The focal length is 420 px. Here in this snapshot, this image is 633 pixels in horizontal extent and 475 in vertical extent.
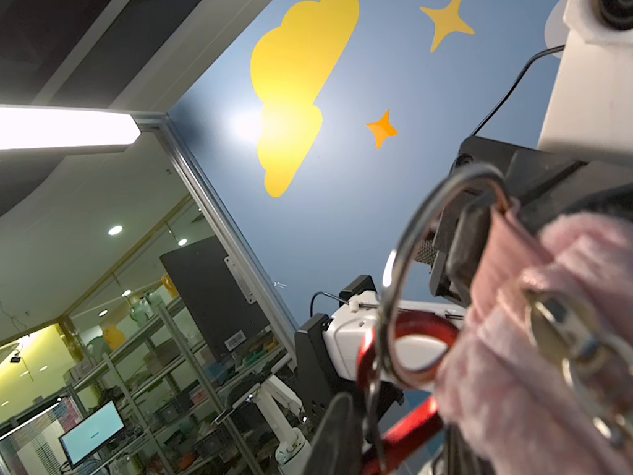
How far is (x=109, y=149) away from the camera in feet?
2.636

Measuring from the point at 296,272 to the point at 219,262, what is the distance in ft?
0.696

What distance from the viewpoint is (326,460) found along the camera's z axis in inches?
3.24

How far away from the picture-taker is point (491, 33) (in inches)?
24.40

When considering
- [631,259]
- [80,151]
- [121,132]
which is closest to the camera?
[631,259]

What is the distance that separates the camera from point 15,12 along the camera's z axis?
2.408 metres

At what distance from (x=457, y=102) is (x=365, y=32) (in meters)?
0.209

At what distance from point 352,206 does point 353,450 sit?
2.314ft

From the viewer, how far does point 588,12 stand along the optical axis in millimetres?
122

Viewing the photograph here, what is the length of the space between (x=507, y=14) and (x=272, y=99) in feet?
1.508

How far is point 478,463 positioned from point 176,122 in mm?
970

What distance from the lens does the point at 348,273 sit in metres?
0.811

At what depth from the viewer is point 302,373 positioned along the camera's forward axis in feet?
1.584

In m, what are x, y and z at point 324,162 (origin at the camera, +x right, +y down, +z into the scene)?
(0.022, -0.139, 0.800)

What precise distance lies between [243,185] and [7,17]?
7.664 ft

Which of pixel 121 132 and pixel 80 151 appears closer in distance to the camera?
pixel 80 151

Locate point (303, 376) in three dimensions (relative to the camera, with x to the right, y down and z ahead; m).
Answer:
(-0.008, 0.137, 0.484)

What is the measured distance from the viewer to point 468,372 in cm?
7.6

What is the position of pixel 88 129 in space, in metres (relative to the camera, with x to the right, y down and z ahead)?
(-0.372, -0.176, 0.761)

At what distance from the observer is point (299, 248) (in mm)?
858

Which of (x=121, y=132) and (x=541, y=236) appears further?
(x=121, y=132)

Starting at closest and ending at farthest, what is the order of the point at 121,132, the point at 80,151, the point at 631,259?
the point at 631,259 < the point at 80,151 < the point at 121,132
